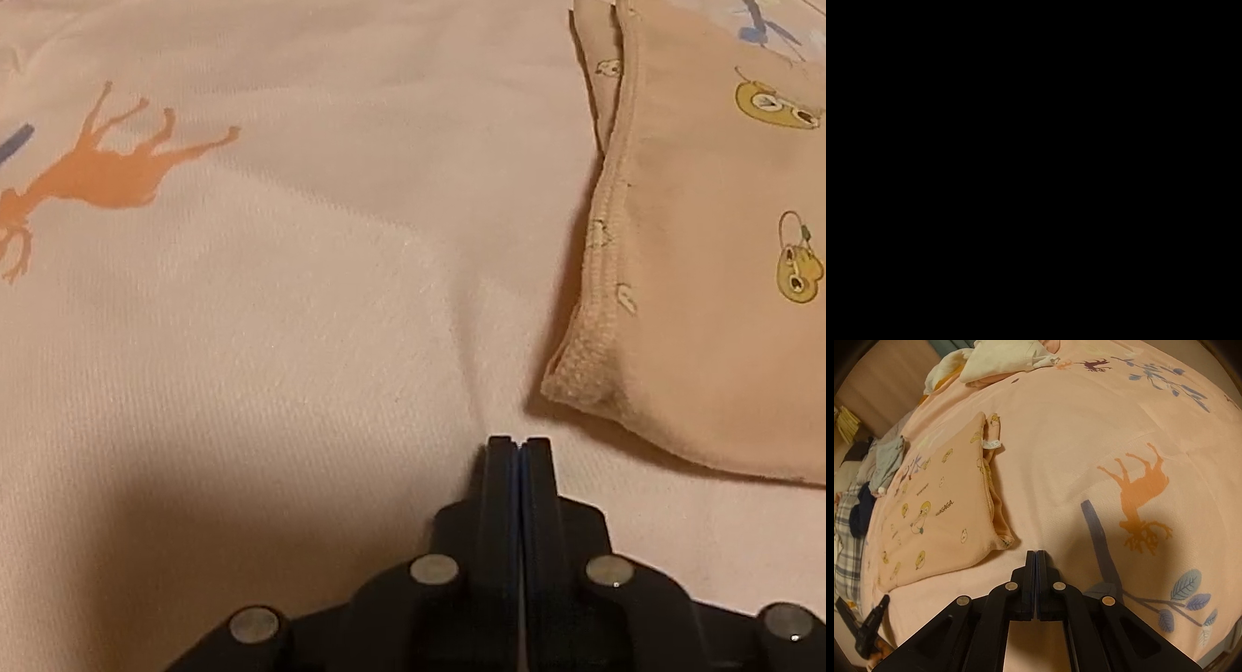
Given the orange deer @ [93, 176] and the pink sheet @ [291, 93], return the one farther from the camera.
pink sheet
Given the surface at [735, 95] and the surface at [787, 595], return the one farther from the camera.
surface at [735, 95]
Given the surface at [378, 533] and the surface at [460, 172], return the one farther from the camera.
surface at [460, 172]
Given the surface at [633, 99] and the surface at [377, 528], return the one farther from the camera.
surface at [633, 99]
